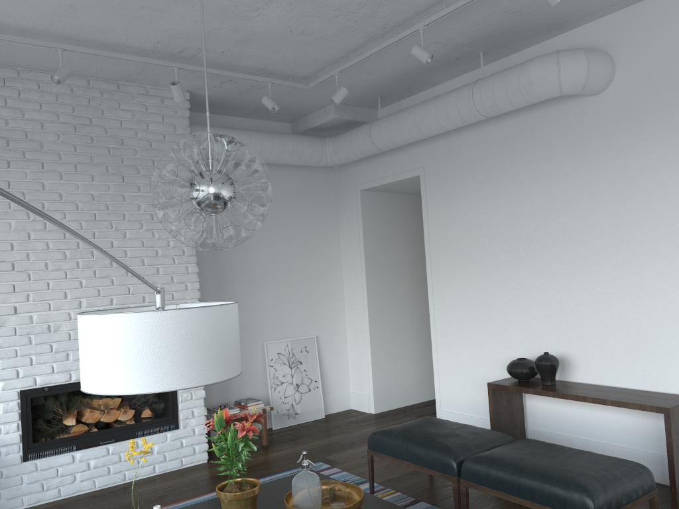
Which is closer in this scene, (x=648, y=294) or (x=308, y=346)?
(x=648, y=294)

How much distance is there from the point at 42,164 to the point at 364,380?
12.6 feet

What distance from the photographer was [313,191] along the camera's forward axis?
6.57 meters

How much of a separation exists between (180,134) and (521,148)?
287 cm

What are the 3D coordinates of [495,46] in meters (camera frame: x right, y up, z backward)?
(1.21, 1.62, -4.57)

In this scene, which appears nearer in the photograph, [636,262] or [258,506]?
[258,506]

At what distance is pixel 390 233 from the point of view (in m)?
6.68

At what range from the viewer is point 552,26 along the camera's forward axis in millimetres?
4254

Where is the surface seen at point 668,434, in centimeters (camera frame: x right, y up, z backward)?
(194, -106, -347)

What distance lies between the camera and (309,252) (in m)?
6.49

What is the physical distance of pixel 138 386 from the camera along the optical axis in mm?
1437

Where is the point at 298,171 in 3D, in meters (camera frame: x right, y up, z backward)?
(-0.46, 0.91, -6.48)

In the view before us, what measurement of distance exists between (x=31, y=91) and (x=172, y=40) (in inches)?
48.3

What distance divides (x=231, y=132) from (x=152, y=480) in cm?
310

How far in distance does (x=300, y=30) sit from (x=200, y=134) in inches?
69.8

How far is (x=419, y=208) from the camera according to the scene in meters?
6.97

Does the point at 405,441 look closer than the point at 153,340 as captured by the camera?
No

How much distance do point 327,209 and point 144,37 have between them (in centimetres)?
309

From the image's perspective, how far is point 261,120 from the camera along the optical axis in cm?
625

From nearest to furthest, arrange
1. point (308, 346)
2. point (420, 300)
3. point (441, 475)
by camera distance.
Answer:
point (441, 475), point (308, 346), point (420, 300)

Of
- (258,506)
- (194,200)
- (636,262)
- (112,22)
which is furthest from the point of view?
(636,262)

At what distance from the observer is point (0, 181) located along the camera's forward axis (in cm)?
425

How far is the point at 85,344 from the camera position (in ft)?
4.92
